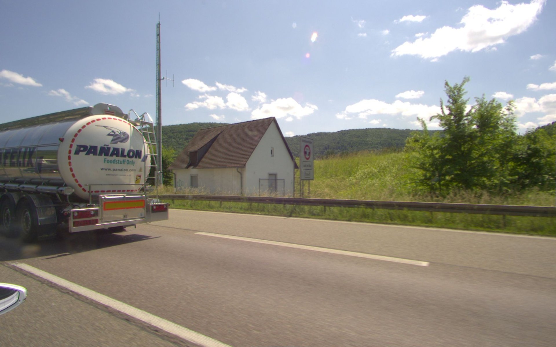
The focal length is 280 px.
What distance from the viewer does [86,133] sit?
643cm

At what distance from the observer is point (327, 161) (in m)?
32.3

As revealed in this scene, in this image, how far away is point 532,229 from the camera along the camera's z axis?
324 inches

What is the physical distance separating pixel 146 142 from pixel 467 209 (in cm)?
1000

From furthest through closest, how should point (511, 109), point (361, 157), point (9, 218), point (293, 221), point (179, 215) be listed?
1. point (361, 157)
2. point (511, 109)
3. point (179, 215)
4. point (293, 221)
5. point (9, 218)

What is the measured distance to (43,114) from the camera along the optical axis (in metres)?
8.34

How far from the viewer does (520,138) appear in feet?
47.3

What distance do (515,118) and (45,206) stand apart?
63.8ft

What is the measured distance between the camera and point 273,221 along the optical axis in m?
10.8

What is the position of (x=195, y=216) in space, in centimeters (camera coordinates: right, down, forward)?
(-371, 160, 1264)

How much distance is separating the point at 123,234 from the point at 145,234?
22.5 inches

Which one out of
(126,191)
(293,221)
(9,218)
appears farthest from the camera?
(293,221)

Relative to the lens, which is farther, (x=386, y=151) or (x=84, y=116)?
(x=386, y=151)

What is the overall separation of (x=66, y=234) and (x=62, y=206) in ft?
3.92

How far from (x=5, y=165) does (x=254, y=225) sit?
7723 millimetres

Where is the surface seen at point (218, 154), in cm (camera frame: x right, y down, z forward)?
(-533, -204, 2522)

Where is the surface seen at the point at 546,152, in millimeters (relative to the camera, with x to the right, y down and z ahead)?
(12839, -1215, 13643)

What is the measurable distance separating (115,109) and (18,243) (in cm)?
394

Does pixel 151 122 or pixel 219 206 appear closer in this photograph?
pixel 151 122

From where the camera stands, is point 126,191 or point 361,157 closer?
point 126,191

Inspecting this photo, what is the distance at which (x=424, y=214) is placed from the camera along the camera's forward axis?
33.4ft

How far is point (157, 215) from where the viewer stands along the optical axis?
7.48 m

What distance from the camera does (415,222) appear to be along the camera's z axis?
9.83 m
